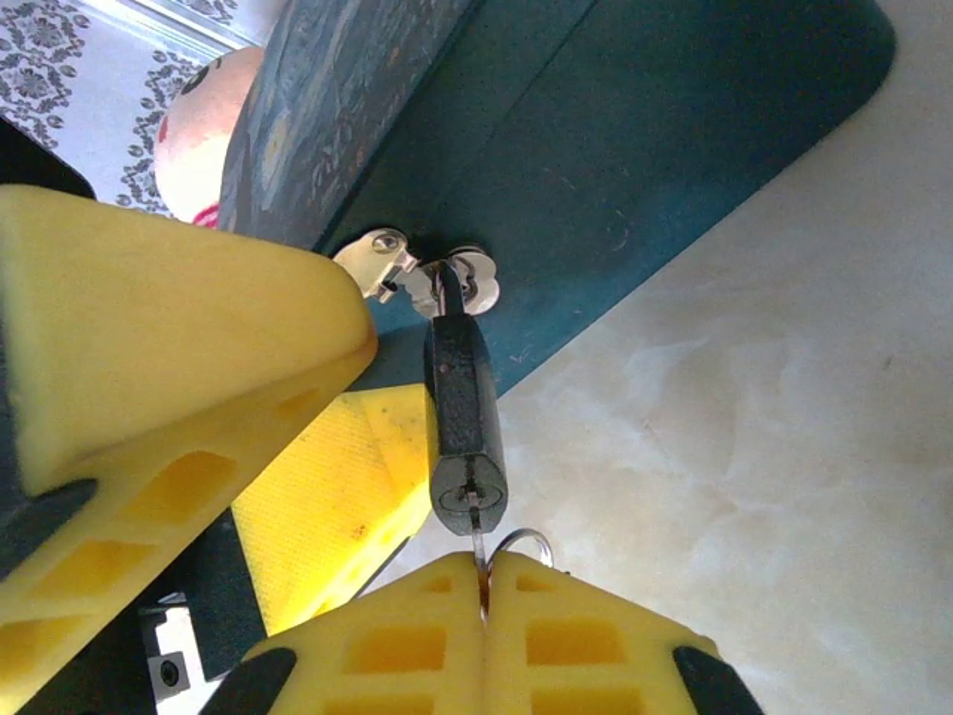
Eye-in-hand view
- How far must the arm move sideways so the gripper is aligned with the blue starry-night tin at pixel (626, 134)?
- Should be 2.5 centimeters to the right.
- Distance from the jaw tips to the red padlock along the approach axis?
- I can't tell, because I don't see any red padlock.
- Locate the small dark grey padlock and estimate the distance from the camera (cm).
- (459, 404), 9.1 centimeters
